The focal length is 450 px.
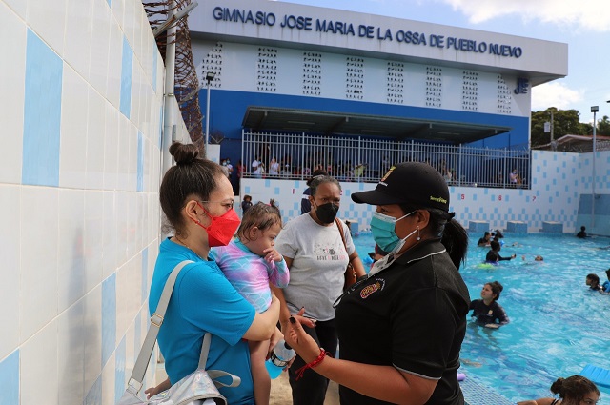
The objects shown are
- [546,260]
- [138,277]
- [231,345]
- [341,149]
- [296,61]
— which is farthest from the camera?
[296,61]

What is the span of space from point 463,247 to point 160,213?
2864 millimetres

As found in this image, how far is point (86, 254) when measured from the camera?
5.02ft

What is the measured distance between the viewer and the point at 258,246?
2762 millimetres

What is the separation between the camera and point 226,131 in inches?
883

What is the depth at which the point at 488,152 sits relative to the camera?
70.3ft

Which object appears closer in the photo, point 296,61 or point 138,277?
point 138,277

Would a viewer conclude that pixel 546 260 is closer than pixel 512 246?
Yes

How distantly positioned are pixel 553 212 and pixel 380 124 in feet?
30.4

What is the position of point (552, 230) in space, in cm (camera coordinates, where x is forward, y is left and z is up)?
(2092, -1150, -129)

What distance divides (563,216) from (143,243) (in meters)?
23.1

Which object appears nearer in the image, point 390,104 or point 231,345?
point 231,345

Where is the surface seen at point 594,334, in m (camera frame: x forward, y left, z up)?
(7.65, -4.92, -2.24)

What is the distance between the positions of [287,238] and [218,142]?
1839cm

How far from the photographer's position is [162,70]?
160 inches

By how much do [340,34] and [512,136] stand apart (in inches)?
470

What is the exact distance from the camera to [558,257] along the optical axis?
47.7 ft

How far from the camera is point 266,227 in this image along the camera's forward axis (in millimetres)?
2787

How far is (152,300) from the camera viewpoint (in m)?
1.58

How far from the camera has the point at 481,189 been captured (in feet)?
65.0

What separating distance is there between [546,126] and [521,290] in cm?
2269

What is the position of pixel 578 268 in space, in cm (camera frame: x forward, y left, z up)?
(1292, -784, -189)

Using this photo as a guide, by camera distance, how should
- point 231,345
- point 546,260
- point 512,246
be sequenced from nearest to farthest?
point 231,345 → point 546,260 → point 512,246
